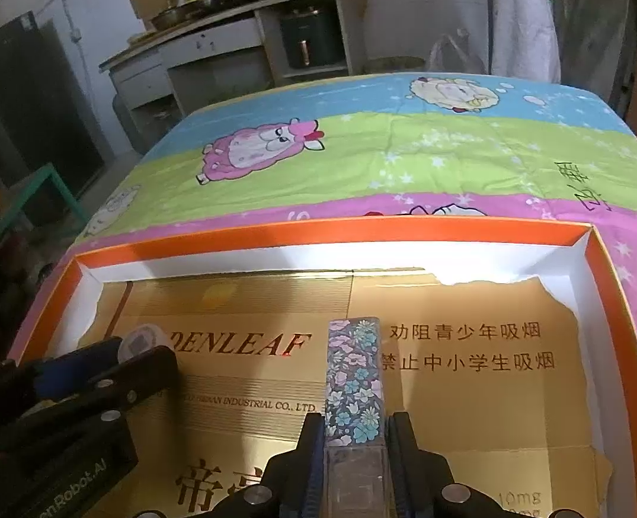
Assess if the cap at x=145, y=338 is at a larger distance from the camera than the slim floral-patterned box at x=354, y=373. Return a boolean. true
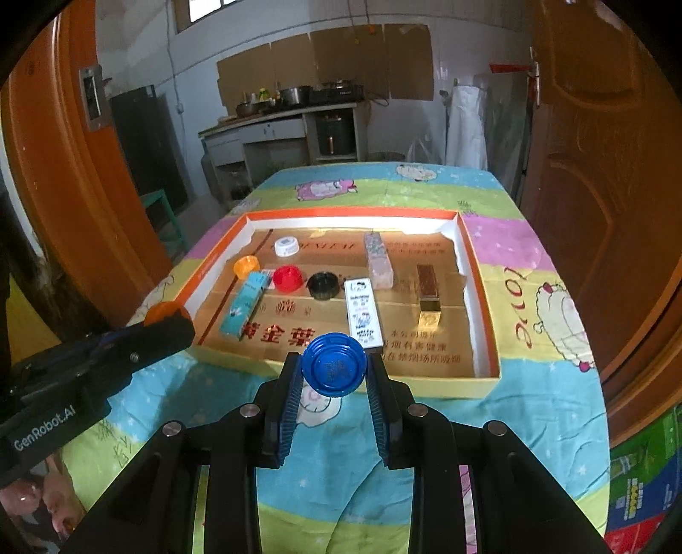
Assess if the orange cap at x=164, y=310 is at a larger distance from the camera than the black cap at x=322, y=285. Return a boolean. false
